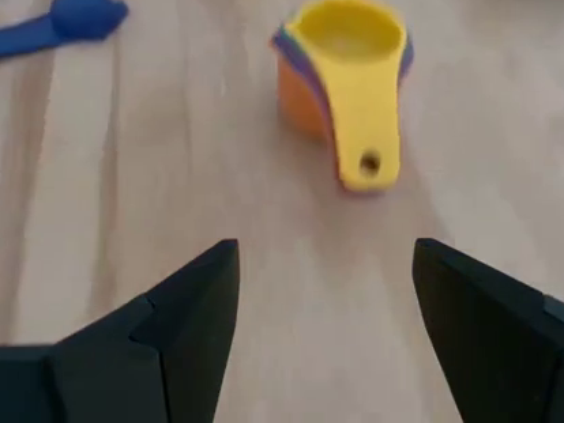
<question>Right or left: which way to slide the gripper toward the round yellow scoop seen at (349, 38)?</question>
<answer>Relative to my fingers, the round yellow scoop seen at (349, 38) is on my right.</answer>
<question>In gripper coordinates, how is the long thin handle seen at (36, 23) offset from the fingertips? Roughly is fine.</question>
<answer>The TCP reaches the long thin handle seen at (36, 23) after a tool-frame translation of 197mm to the left, 51mm up and 255mm forward.</answer>
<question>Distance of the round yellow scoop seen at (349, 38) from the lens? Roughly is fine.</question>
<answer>From the viewpoint of this photo, the round yellow scoop seen at (349, 38) is 267mm away.</answer>
